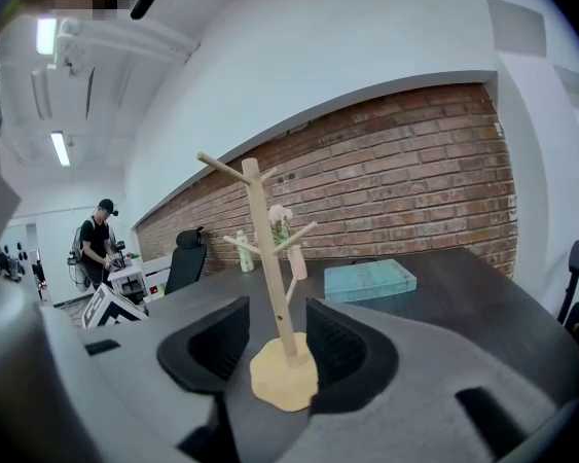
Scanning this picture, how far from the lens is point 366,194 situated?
62.6 centimetres

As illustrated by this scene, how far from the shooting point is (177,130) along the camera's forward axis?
1013 mm

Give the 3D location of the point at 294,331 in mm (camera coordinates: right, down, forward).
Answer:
(14, 225, 316)

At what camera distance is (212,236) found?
1187 mm

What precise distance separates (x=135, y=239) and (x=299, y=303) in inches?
192.49

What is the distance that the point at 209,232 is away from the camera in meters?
1.20

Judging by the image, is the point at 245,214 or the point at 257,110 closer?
the point at 257,110

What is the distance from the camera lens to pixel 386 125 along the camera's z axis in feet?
1.71

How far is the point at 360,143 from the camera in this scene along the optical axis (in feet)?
1.93

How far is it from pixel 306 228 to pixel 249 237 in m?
0.86

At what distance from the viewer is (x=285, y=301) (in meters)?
0.20

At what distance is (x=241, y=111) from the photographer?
0.68 meters

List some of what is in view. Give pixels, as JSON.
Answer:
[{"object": "person", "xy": [98, 236]}]

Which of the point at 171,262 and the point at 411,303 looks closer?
the point at 411,303

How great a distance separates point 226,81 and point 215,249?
1237 millimetres

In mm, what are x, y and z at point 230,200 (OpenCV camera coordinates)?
(-405, -217, 1008)

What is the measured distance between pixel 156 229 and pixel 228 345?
109.53 inches

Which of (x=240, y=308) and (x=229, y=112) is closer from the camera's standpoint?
(x=240, y=308)
